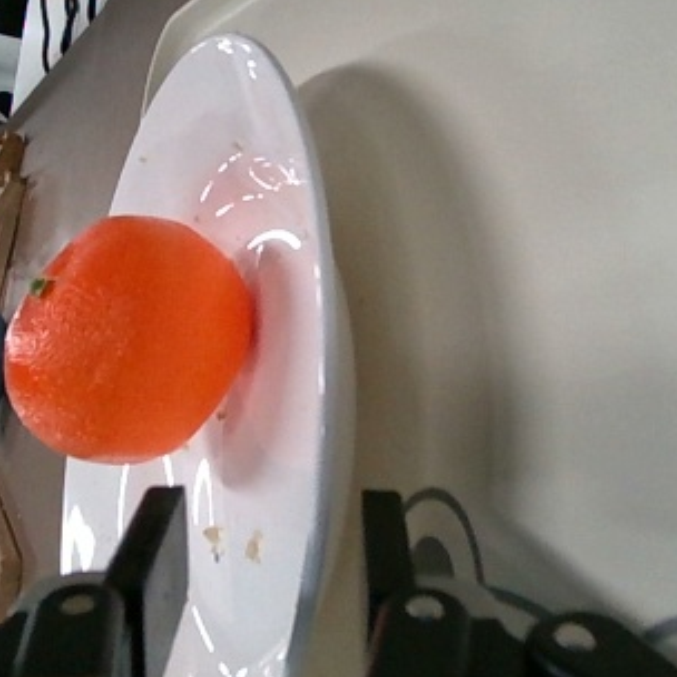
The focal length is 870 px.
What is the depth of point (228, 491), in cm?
24.4
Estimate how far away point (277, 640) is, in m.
0.200
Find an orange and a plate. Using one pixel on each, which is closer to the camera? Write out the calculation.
Orange: at (130, 337), depth: about 22.4 cm
Plate: at (223, 157), depth: about 26.6 cm
Depths: 22.4 < 26.6
Closer to the camera: orange
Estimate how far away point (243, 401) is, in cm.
24.7
